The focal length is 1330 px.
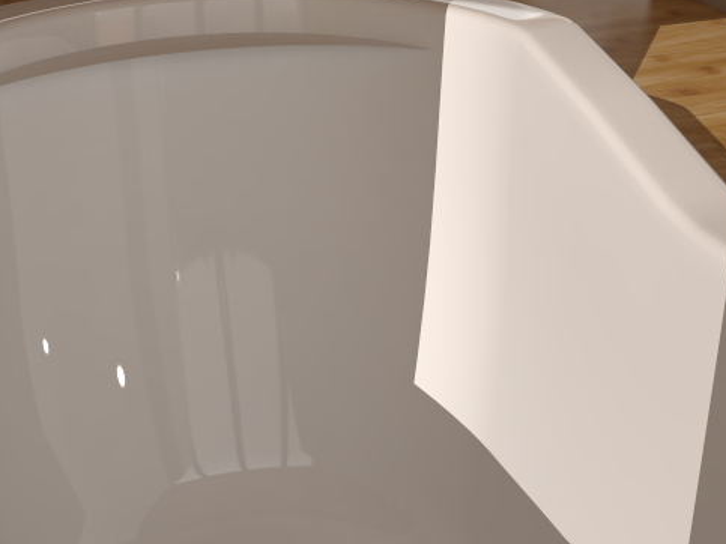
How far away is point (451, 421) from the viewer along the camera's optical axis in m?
1.72

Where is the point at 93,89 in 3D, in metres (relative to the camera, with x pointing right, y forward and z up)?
(-0.34, 1.65, 0.23)

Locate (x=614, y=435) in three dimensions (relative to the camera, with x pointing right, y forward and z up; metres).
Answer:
(0.26, 1.43, -0.17)

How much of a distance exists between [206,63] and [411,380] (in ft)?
1.61

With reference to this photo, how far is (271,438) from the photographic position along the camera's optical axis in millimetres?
1795

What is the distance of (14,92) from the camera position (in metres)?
1.57

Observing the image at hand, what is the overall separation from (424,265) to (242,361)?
28cm

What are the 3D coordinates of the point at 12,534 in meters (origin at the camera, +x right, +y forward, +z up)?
(-0.40, 1.52, -0.30)

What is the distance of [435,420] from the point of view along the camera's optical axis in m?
1.73

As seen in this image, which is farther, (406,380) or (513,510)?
(406,380)

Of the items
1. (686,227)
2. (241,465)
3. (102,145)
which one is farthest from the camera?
(241,465)

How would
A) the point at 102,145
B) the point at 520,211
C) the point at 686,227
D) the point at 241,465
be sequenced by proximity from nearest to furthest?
the point at 686,227, the point at 520,211, the point at 102,145, the point at 241,465

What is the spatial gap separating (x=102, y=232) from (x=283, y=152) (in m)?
0.26

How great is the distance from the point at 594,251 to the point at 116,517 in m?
0.70

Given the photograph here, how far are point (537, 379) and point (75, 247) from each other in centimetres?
60

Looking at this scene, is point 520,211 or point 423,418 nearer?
point 520,211

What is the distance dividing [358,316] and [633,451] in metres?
0.49

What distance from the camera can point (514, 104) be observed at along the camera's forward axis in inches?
61.2

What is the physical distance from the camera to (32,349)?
5.34ft

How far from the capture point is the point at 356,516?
175 cm

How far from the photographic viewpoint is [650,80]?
354 centimetres

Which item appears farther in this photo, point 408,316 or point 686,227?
point 408,316

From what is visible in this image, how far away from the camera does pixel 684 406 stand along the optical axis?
1.31 m
